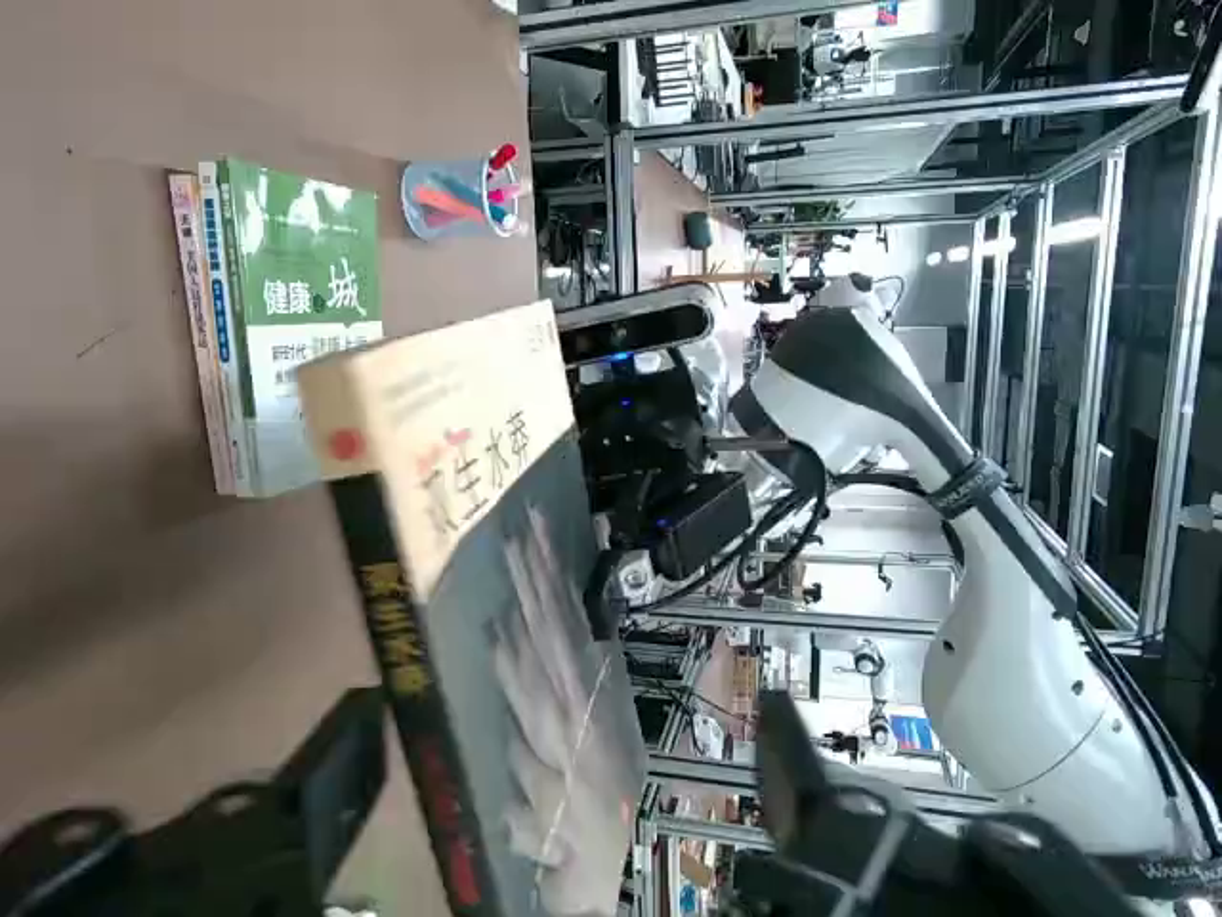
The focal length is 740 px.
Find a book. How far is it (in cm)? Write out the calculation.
Pixel: (184, 186)
Edges: (182, 175), (228, 494)
Size in pixels = sqrt((228 - 182)^2 + (494 - 175)^2) = 322 px
Actual size ≈ 22.7 cm
Depth = focal length * actual size / size in pixels = 740 * 22.7 / 322 = 52.2 cm
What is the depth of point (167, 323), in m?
0.51
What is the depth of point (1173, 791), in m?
0.45
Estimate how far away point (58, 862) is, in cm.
8.8
